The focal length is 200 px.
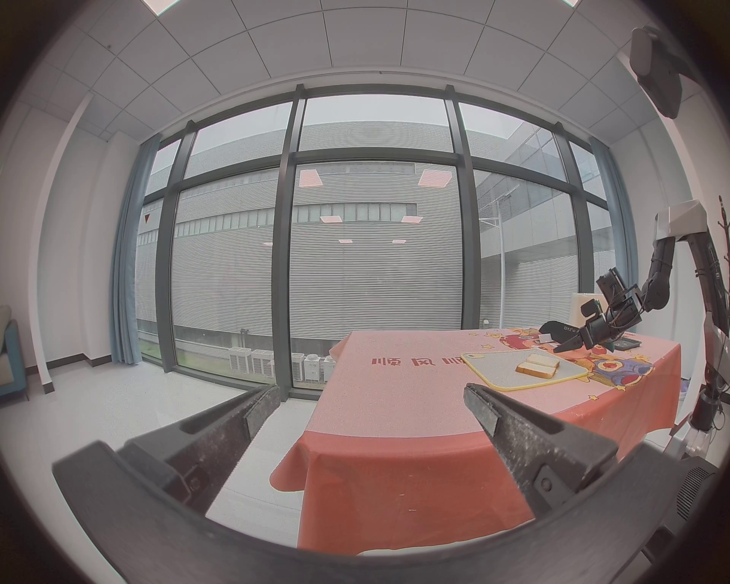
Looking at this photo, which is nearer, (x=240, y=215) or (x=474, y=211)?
(x=474, y=211)

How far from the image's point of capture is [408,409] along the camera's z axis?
9.87 inches

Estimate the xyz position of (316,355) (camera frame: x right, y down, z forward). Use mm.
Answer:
(-381, 516, 1527)

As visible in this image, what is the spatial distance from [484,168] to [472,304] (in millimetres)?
1187

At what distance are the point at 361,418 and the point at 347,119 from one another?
7.006 feet

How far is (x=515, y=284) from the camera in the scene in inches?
56.35

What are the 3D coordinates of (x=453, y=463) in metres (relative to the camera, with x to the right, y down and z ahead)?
(0.098, 0.191, 0.163)

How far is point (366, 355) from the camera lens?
486 millimetres

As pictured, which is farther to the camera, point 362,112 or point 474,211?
point 362,112

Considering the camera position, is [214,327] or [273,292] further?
[214,327]

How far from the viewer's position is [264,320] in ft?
4.926

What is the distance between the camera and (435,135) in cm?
144.2

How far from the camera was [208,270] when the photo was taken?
5.027 feet

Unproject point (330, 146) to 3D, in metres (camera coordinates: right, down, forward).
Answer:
(-0.291, -1.256, 1.477)

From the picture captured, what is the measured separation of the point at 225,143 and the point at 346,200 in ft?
4.954

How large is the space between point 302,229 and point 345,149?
0.748 m

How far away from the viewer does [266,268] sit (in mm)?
1501

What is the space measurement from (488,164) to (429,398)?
1.944m

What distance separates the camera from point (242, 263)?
4.965 ft

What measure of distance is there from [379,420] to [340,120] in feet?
7.042

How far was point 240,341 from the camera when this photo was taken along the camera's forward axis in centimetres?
151.6
